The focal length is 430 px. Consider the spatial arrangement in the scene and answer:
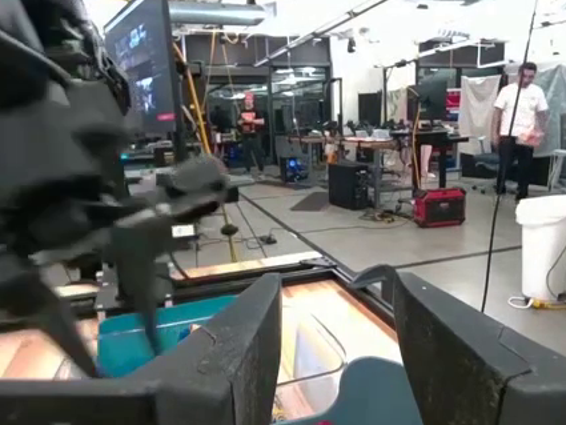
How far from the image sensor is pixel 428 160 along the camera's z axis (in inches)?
185.15

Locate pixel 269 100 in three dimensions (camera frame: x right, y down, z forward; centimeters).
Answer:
(-16.8, -150.5, 583.5)

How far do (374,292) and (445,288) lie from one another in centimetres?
224.7

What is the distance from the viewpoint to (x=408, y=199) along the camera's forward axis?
16.024 ft

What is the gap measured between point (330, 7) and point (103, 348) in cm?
594.4

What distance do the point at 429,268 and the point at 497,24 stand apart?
13.692 feet

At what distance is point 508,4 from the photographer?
213.74 inches

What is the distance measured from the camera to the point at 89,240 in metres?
0.233

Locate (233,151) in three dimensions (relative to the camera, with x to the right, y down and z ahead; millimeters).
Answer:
(-656, -830, 5901)

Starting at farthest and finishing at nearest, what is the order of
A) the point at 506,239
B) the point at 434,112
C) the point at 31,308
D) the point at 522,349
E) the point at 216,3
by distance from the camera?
the point at 216,3 > the point at 434,112 > the point at 506,239 > the point at 31,308 > the point at 522,349

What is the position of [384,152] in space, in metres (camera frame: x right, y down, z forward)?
(1.200, -0.705, 5.045)

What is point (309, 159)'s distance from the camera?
6006 millimetres

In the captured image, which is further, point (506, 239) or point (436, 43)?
point (436, 43)

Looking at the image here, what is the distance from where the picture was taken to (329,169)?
5437mm

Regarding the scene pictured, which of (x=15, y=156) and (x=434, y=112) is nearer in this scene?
(x=15, y=156)

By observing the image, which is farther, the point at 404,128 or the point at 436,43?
the point at 436,43

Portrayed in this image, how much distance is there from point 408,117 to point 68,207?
4.891 metres

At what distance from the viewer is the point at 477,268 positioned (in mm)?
3081

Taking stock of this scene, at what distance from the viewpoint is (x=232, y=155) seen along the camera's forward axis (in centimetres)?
590.4

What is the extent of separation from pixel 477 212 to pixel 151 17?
4375 mm

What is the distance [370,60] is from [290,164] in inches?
70.02

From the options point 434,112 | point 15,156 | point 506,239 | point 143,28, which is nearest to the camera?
point 15,156

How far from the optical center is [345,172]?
17.058 feet
